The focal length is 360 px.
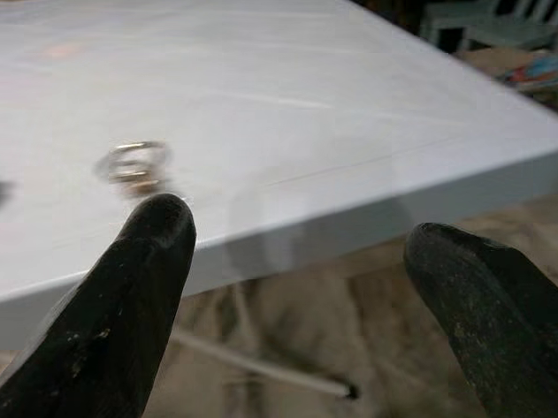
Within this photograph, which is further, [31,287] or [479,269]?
[31,287]

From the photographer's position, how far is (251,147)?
0.834 ft

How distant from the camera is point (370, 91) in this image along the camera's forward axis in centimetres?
29.6

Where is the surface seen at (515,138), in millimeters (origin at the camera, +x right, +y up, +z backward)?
(152, 46, -228)

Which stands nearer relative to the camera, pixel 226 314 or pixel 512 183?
pixel 512 183

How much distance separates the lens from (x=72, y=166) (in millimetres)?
261

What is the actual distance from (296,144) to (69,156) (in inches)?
6.79

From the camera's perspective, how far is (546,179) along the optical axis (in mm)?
224

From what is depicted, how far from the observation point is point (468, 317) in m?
0.075

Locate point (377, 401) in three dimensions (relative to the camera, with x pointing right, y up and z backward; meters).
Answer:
(0.223, -0.439, -0.806)

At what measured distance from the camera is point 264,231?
0.644 ft

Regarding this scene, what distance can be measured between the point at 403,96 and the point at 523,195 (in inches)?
4.51

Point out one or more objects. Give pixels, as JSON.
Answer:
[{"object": "key ring", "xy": [133, 164]}]

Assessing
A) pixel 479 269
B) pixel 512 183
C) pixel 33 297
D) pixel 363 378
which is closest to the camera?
pixel 479 269

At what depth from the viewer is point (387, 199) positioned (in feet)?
0.668

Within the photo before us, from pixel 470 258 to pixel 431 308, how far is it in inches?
0.96

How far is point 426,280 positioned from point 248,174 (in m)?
0.156

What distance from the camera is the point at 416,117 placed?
260 millimetres
